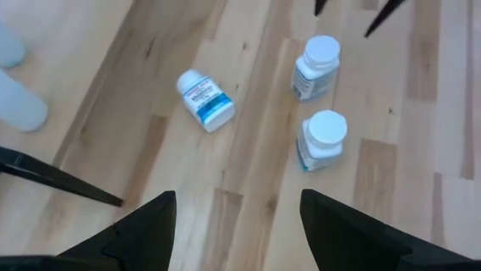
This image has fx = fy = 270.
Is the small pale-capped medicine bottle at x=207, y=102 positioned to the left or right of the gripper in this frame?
Left, I think.
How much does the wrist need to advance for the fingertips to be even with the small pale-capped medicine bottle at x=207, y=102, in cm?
Still 27.0 cm.
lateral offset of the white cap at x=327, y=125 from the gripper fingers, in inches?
Should be 4.3 in to the right.
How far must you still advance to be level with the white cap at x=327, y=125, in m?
0.185 m along the approach axis.
